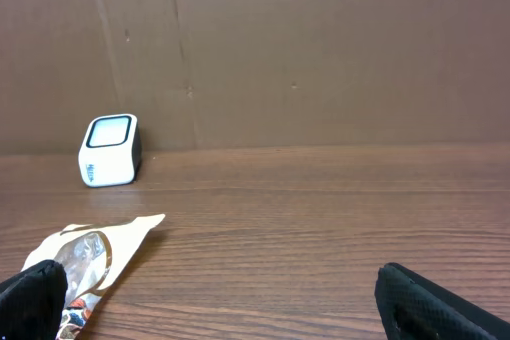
Under 650 mm from my fingertips to the packet at (93, 249)? True or false? True.
